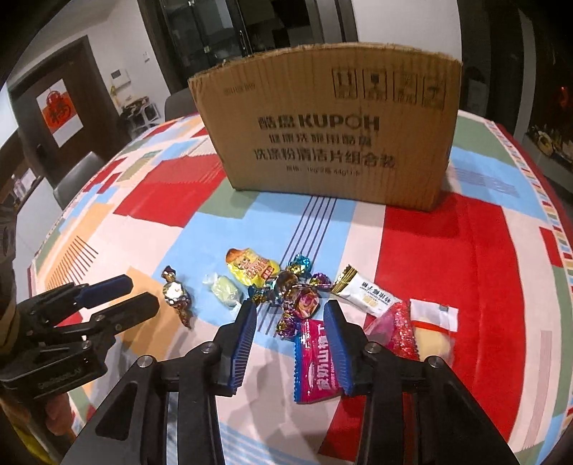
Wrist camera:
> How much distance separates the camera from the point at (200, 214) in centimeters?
25.4 centimeters
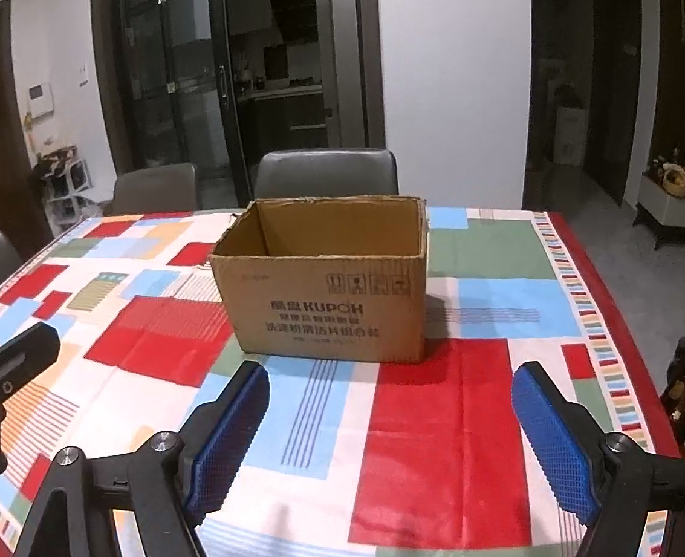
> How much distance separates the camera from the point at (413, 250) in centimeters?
49.7 centimeters
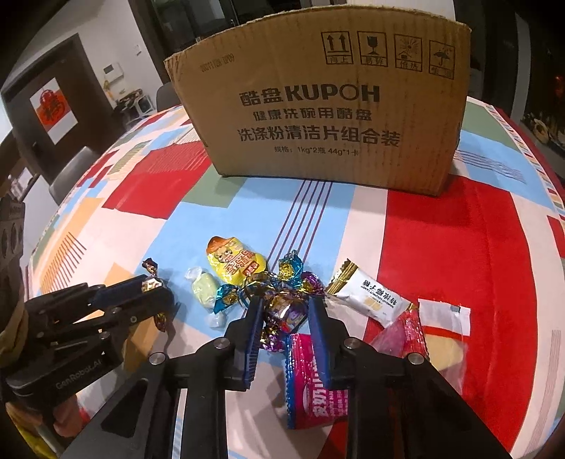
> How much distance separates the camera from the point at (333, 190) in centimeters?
18.6 centimeters
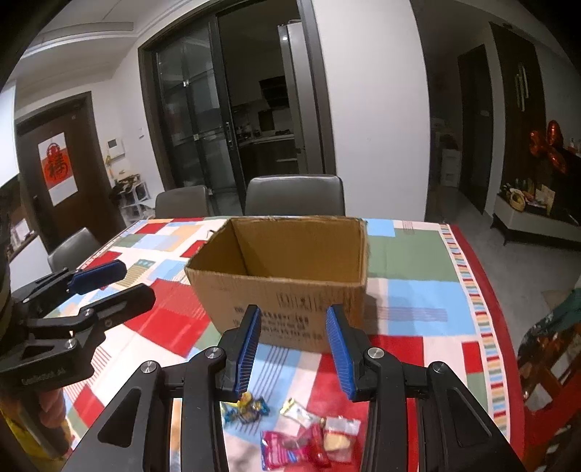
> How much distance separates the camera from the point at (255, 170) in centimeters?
356.9 centimeters
